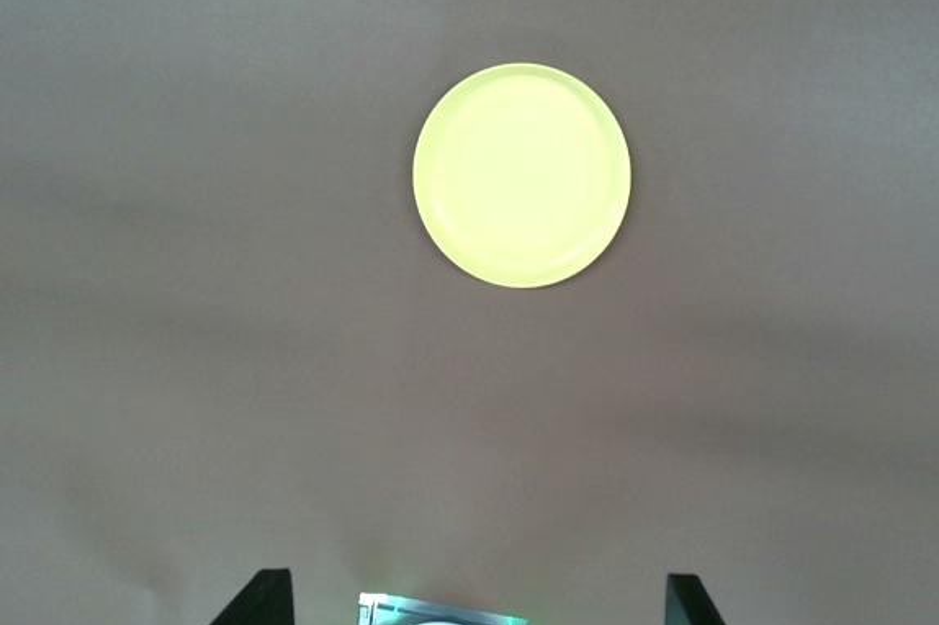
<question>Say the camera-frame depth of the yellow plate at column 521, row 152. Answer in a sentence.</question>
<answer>From where the picture was taken, the yellow plate at column 521, row 152 is about 54.2 cm away.</answer>
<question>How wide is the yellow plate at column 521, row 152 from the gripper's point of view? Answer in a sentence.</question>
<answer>The real-world width of the yellow plate at column 521, row 152 is close to 18.3 cm.</answer>
